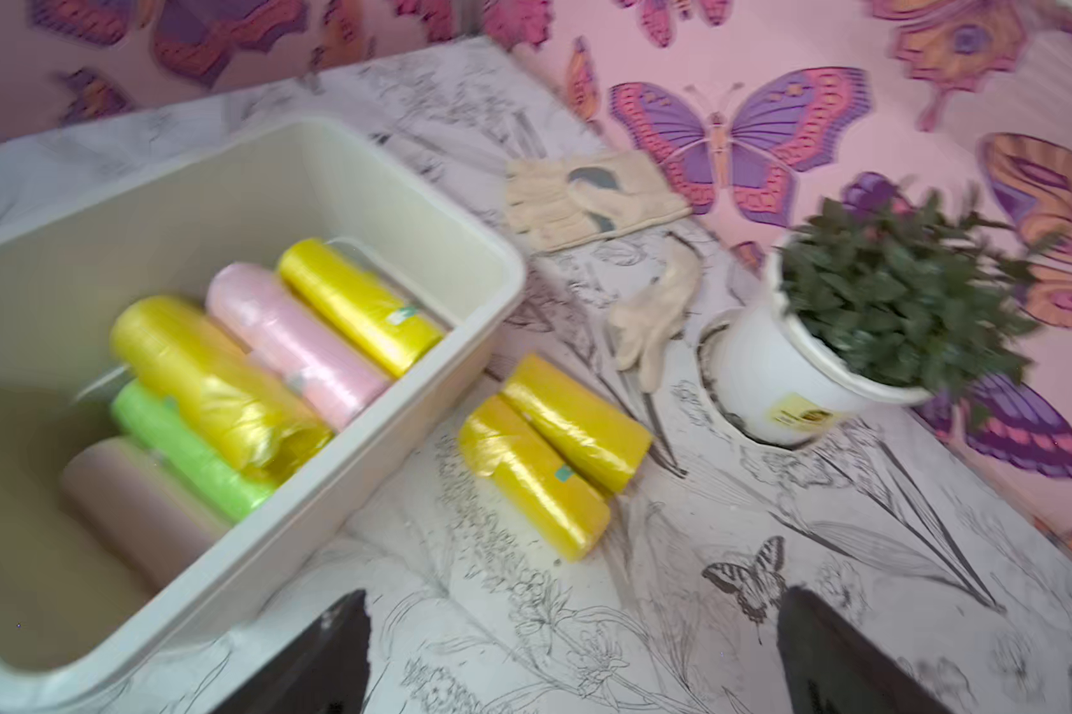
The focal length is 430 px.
Q1. If the yellow roll at (504, 449) were pushed straight away from the pink roll at (296, 345), which way would it move from the camera's view, left or right?
A1. right

Q2. To carry something from the yellow roll at (504, 449) over to the pink roll at (296, 345), which direction in the camera image does the arm travel, left or right?
A2. left

